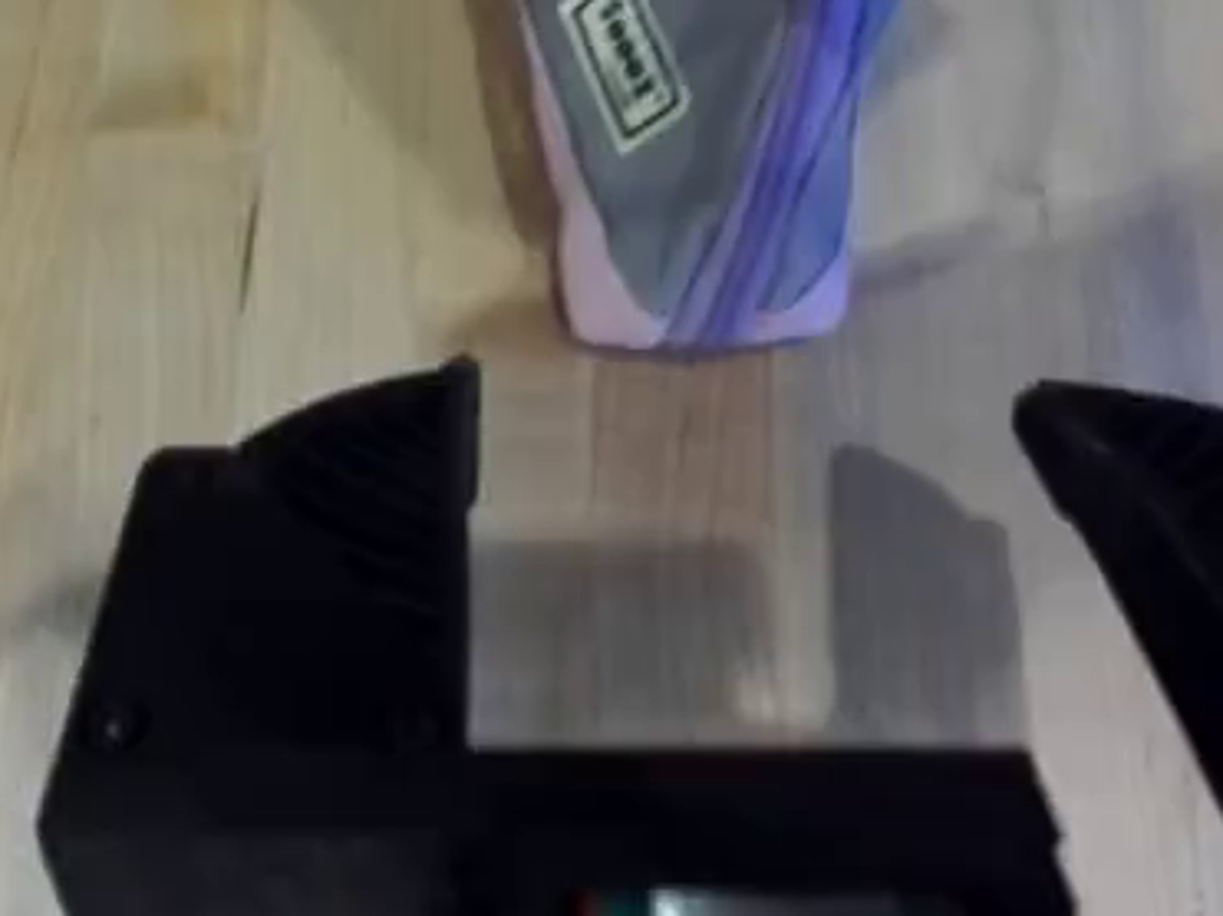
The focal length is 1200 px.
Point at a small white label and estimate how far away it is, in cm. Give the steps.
Pixel: (618, 41)
Edges: (587, 71), (663, 39)
Apparent size = √((663 − 587)² + (71 − 39)²) = 82 px
Actual size ≈ 1.9 cm
Distance = focal length × actual size ÷ apparent size = 1200 × 1.9 ÷ 82 = 27.8 cm
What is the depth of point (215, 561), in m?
0.14
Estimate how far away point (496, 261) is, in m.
0.31
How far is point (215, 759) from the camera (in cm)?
11.9
